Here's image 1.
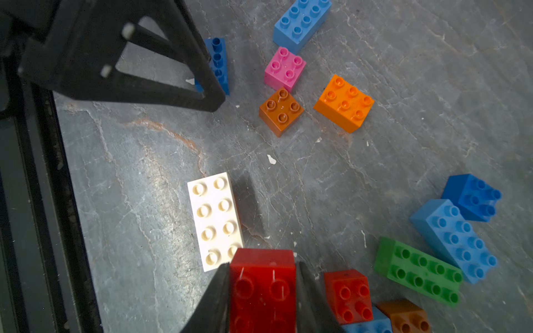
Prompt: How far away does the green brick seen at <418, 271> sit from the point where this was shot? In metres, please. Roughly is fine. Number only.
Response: 0.16

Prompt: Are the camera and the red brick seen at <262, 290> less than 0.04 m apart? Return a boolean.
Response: False

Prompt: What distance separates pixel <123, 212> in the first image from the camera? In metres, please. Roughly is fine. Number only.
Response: 0.18

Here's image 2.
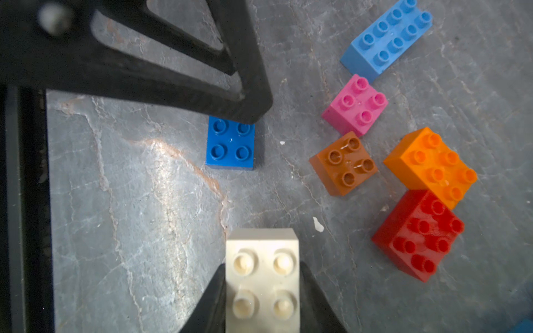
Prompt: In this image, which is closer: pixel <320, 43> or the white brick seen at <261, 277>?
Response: white brick seen at <261, 277>

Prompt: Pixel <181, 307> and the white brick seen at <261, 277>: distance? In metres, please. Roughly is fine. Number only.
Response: 0.09

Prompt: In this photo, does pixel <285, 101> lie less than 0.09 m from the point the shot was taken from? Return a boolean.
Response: False

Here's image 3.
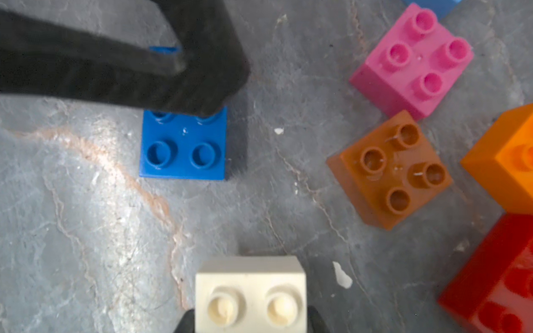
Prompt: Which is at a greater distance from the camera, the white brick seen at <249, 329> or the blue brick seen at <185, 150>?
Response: blue brick

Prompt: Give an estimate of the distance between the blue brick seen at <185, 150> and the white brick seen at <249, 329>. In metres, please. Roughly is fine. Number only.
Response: 0.06

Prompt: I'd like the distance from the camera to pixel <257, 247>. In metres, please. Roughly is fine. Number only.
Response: 0.12

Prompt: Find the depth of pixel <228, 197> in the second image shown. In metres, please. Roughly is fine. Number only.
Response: 0.14

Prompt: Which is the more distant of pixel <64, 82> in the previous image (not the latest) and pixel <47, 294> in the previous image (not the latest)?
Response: pixel <47, 294> in the previous image (not the latest)

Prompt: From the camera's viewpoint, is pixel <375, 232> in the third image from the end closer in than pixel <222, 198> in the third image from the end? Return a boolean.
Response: False

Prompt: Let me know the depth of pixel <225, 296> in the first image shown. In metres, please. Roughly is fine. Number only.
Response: 0.08

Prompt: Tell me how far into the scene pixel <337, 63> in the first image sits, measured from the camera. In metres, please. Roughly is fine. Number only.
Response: 0.21

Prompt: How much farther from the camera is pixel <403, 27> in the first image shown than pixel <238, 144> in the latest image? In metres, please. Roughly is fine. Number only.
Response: 0.10

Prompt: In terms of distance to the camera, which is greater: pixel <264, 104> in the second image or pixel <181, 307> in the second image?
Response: pixel <181, 307> in the second image

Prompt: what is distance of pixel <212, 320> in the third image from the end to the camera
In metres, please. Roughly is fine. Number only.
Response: 0.06

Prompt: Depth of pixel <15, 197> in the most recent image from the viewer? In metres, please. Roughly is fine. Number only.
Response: 0.12

